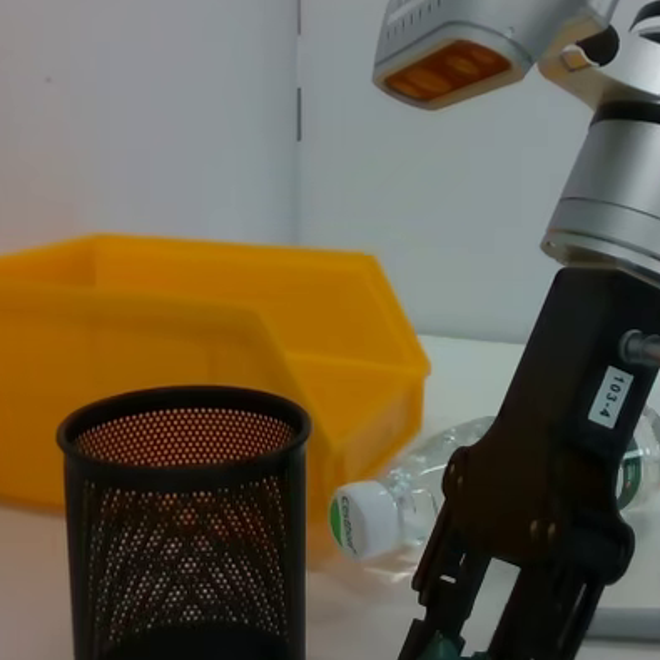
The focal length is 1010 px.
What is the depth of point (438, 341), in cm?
84.1
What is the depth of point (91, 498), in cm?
31.1
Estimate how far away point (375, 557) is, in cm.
42.9
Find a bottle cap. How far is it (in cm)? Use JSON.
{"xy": [366, 520], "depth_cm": 41.9}
